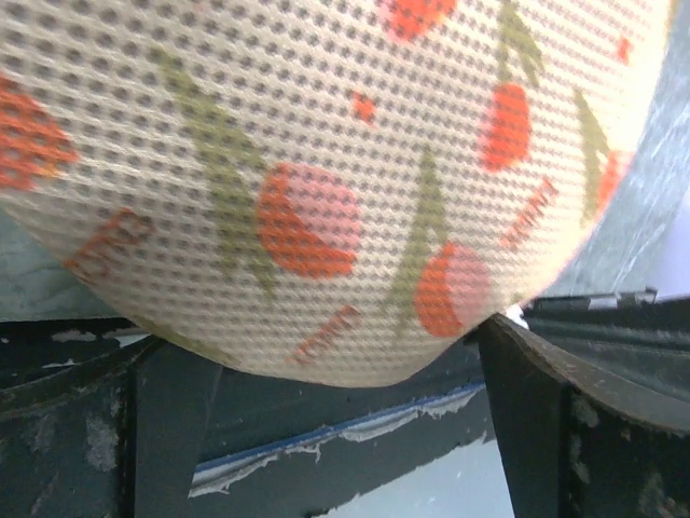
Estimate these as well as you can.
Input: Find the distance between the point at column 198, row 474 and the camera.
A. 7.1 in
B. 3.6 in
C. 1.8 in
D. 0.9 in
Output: A. 7.1 in
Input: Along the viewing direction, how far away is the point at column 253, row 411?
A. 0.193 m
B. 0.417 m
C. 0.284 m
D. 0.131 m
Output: A. 0.193 m
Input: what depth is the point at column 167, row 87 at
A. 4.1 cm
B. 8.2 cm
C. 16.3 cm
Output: B. 8.2 cm
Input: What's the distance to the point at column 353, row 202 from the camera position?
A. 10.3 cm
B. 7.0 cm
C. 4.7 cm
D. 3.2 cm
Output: A. 10.3 cm
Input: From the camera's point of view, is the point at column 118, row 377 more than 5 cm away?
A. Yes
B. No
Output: A. Yes
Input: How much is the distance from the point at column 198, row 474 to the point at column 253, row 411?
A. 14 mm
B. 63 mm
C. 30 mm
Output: C. 30 mm
